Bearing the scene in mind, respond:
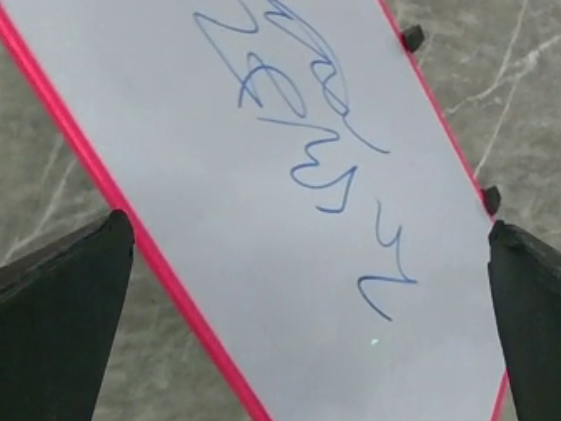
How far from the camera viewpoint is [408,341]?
0.377 m

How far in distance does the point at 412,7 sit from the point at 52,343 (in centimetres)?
46.1

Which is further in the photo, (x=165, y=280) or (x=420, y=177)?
(x=420, y=177)

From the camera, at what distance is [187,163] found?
0.284 meters

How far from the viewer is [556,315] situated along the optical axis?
4.04 inches

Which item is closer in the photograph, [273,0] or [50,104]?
[50,104]

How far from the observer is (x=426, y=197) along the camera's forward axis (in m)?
0.443

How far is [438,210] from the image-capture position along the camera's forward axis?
0.450 m

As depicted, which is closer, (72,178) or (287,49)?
(287,49)

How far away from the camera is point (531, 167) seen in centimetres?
57.6

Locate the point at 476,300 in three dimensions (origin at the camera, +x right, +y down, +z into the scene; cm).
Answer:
(13.9, 6.3, 45.6)

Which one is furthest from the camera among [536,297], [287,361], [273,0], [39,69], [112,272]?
[273,0]

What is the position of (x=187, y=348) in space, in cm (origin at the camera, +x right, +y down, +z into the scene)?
(-6.4, 9.6, 47.1)

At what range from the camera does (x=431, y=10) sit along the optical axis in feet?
1.700

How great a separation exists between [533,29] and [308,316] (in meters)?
0.388

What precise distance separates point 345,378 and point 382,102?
0.621 ft

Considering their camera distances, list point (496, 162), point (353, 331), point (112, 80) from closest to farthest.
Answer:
point (112, 80) < point (353, 331) < point (496, 162)

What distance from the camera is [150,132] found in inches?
10.75

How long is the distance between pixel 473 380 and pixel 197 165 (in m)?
0.245

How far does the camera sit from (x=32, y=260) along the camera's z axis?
0.118 metres

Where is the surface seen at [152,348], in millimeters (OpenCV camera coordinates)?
(-87, 94, 462)

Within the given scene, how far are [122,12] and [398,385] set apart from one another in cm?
23.7
